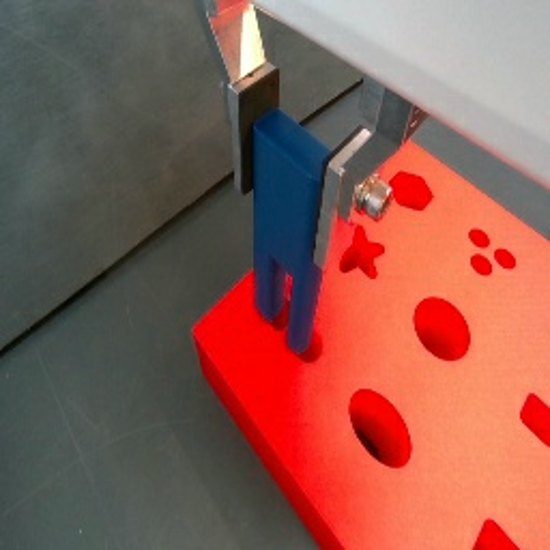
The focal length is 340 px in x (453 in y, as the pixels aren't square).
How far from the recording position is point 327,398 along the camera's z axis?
0.633ft

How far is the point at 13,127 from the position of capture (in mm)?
242

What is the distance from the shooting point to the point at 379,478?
0.571ft

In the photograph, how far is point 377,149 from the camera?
0.326ft

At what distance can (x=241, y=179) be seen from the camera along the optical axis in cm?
14.6

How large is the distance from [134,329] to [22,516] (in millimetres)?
109

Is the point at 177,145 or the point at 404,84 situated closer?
the point at 404,84

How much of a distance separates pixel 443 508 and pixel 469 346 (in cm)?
7.8

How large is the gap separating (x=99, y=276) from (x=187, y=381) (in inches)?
4.38

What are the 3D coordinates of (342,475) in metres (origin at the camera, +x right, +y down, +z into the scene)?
(0.039, 0.078, 0.174)

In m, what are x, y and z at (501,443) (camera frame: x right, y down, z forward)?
(0.128, 0.069, 0.183)

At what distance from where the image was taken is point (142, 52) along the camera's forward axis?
0.936 feet

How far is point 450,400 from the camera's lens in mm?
193

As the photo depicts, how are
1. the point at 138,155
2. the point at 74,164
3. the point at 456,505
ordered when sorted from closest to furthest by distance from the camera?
the point at 456,505
the point at 74,164
the point at 138,155

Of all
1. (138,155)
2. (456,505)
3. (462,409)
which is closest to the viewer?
(456,505)

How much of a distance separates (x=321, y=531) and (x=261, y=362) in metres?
0.076

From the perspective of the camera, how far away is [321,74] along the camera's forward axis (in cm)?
39.1

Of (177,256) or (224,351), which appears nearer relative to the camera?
(224,351)

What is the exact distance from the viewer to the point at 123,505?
0.209 meters

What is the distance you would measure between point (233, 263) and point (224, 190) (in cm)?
7.1

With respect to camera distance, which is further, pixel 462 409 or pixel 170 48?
pixel 170 48

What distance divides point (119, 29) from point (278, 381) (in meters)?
0.250

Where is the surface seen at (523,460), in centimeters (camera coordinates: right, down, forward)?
(13.7, 7.4, 17.9)
